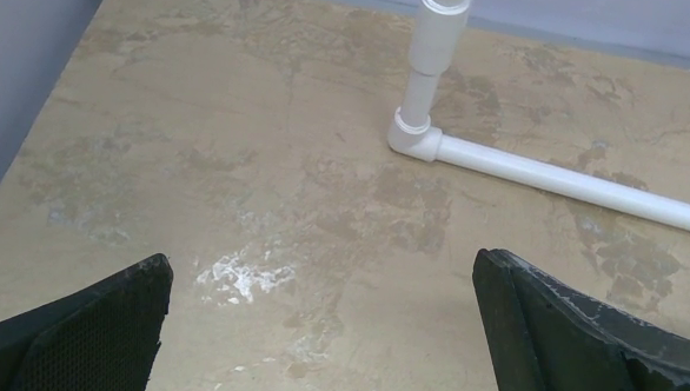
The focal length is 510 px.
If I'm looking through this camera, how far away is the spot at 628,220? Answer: Around 48.3 cm.
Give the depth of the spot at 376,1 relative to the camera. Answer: Roughly 59.3 cm.
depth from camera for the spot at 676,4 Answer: I'd estimate 56.7 cm.
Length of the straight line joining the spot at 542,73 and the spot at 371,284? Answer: They're about 32.4 cm apart.
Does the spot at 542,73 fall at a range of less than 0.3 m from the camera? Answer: no
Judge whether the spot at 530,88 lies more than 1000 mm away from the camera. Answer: no
